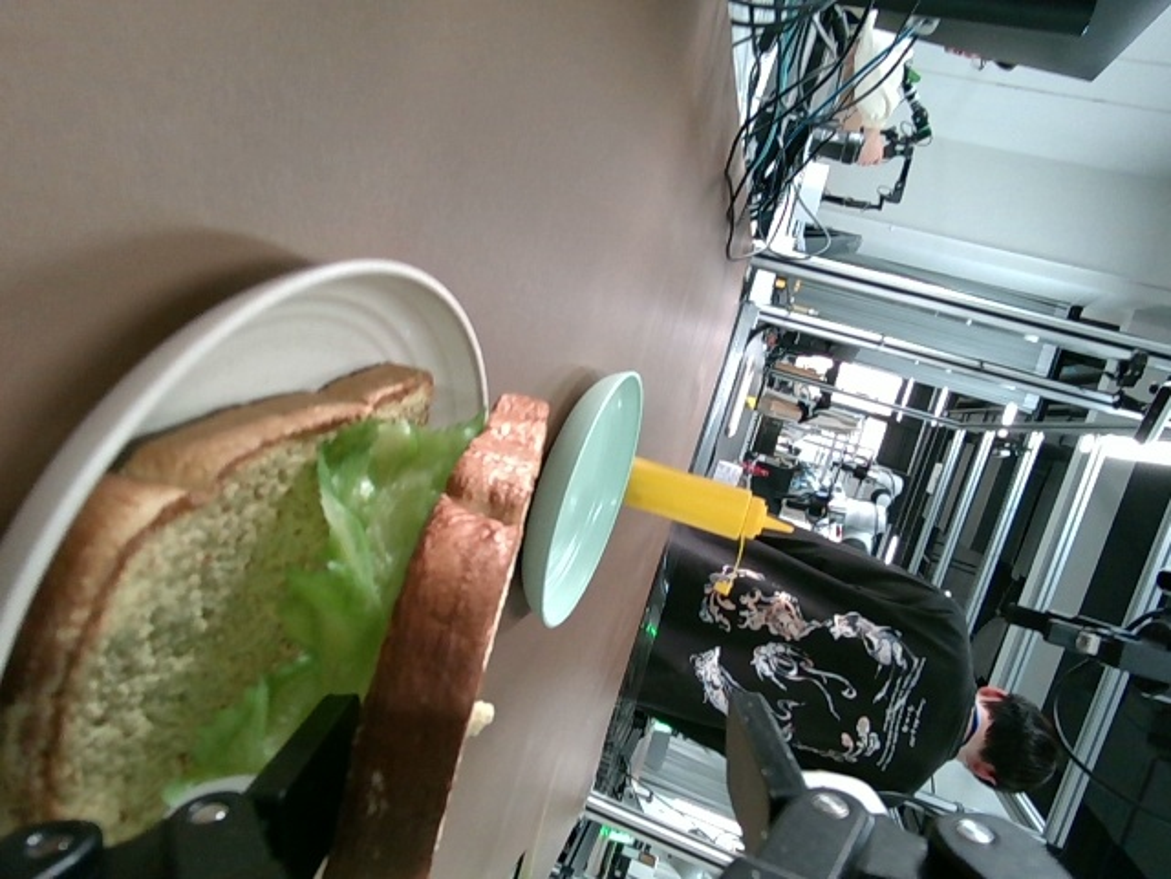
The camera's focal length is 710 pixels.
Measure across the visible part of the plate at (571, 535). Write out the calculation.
Actual span ≈ 17.5 cm
Edges: (536, 610), (624, 373)
Span in the image = √((624 - 536)² + (610 - 373)²) = 253 px
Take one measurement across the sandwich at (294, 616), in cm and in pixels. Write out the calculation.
Actual span ≈ 8.2 cm
Edges: (55, 557), (484, 663)
Span in the image = √((484 - 55)² + (663 - 557)²) = 442 px
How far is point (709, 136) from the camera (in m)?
0.67
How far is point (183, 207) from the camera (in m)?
0.16
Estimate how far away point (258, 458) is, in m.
0.17
